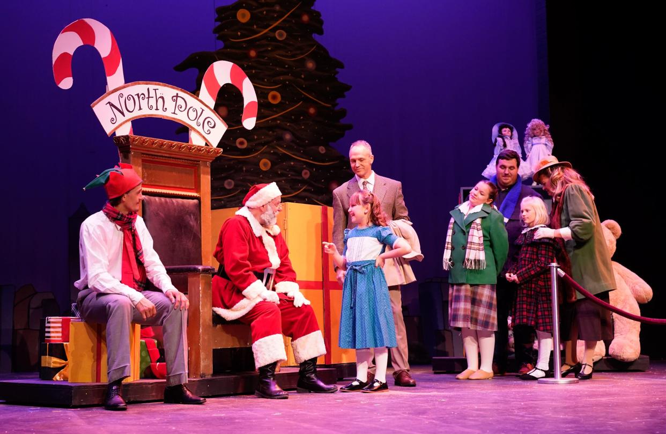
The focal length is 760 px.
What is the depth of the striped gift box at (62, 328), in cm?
427.3
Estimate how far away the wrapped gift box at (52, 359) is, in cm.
430.9
